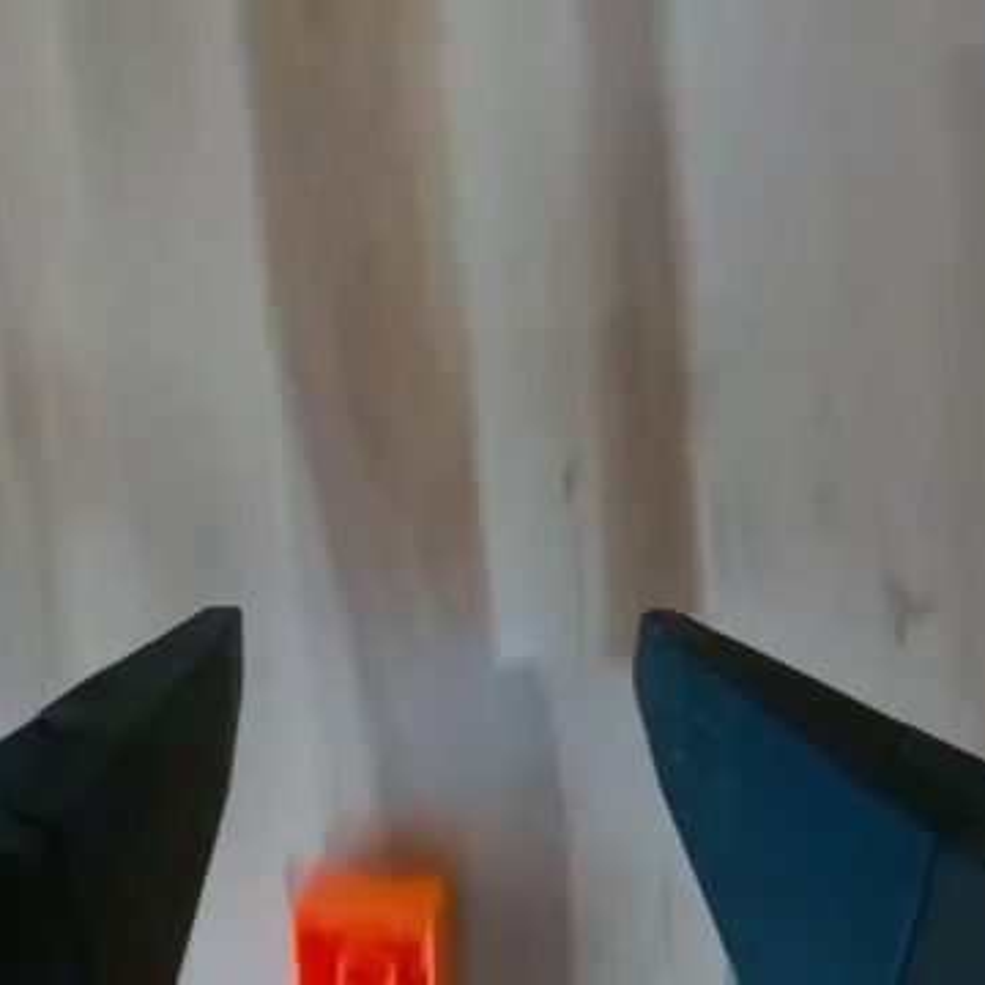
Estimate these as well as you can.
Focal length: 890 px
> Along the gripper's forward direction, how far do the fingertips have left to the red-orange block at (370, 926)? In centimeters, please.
approx. 5.2 centimeters
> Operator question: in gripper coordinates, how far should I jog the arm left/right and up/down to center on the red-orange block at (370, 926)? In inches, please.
left 0.4 inches, down 3.8 inches
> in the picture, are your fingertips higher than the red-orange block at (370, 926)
yes
